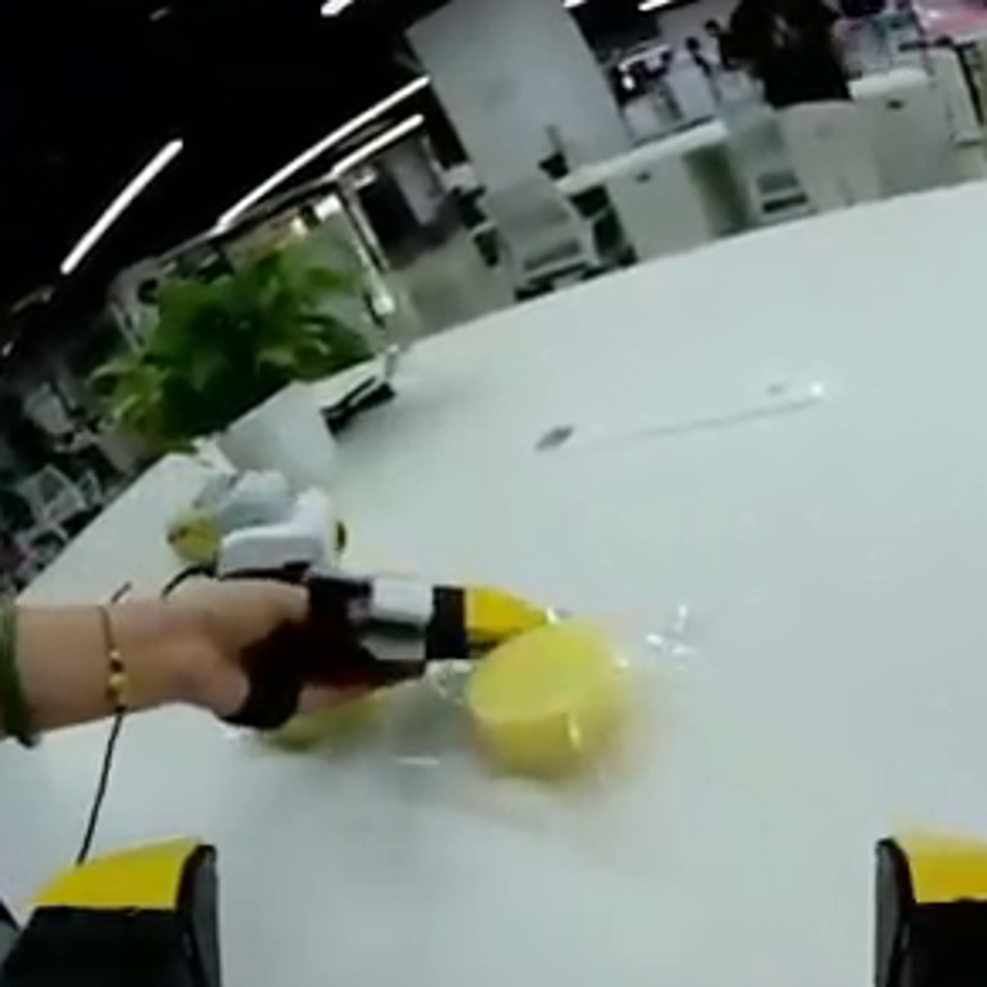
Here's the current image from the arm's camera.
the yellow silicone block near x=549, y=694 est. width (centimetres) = 8
